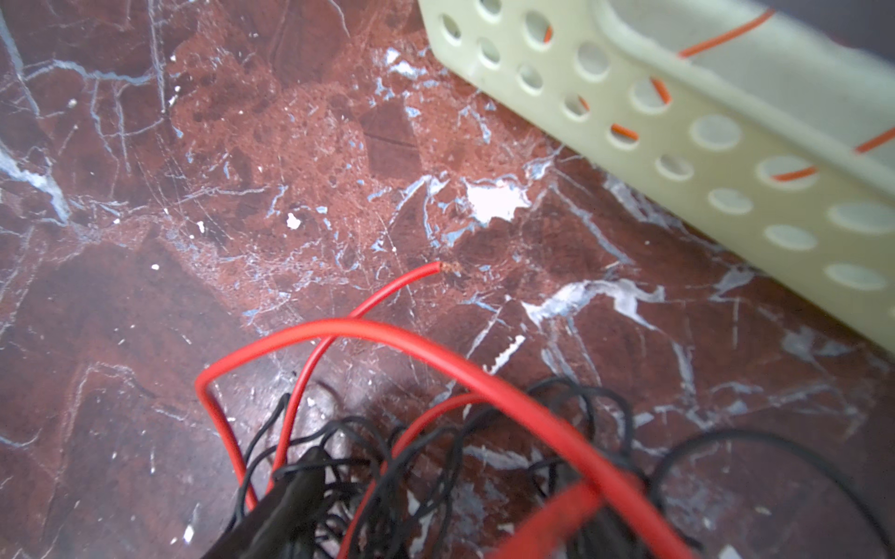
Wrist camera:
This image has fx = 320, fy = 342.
Thinking about the white basket at column 760, row 113, would the marble at column 247, row 156 need to go farther away from the camera or closer to the camera to end up in the same spot? Closer
are the fingers sitting to the left of the white basket at column 760, row 113? Yes
Tell me whether the white basket at column 760, row 113 is left or right of the marble at column 247, row 156 in the image. Right
robot gripper, reach the white basket at column 760, row 113: which vertical image direction? Up
